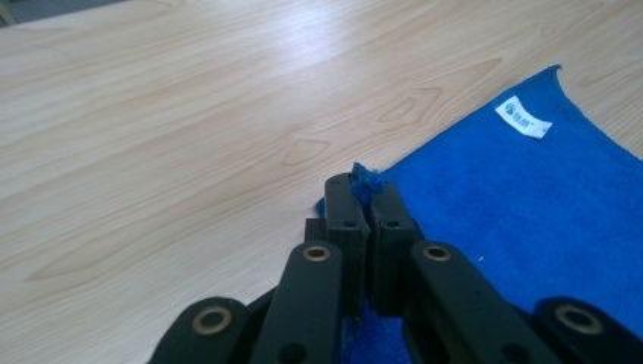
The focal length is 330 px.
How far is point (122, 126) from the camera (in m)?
0.188
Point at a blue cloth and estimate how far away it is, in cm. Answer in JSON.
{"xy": [533, 200], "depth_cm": 18.8}
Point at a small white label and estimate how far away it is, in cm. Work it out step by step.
Pixel: (530, 125)
Endpoints: (502, 103), (543, 134)
Size in the image = √((543 - 502)² + (134 - 103)²) = 51 px
Actual size ≈ 3.3 cm
Depth = focal length × actual size / size in the image = 330 × 3.3 / 51 = 21.4 cm
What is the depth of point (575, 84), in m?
0.257
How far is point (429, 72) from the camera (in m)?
0.244
